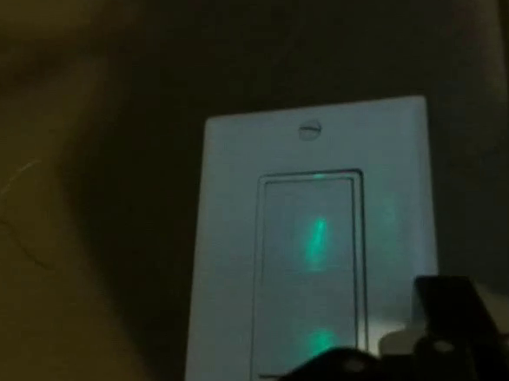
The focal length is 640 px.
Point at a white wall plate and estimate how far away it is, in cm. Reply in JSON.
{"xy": [316, 211], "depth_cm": 19.4}
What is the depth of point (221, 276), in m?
0.19
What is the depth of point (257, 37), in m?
0.23
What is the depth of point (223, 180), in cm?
20.6
